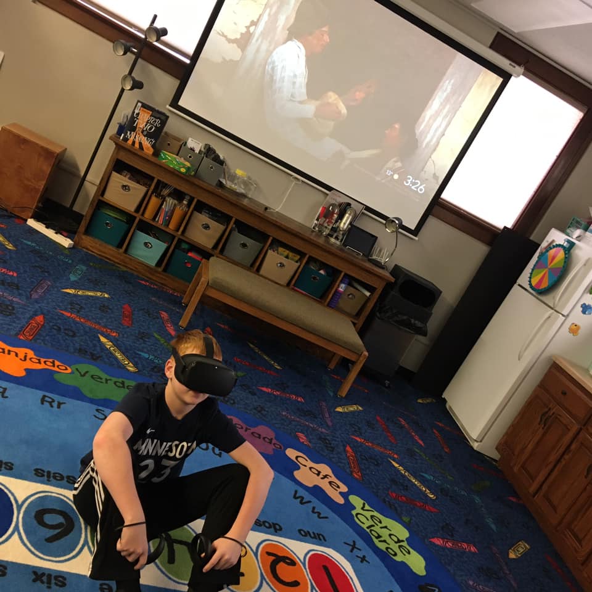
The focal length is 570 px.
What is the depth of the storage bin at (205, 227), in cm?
396.5
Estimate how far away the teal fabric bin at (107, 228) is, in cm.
386.3
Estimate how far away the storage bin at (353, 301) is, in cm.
419.5
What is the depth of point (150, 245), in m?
3.914
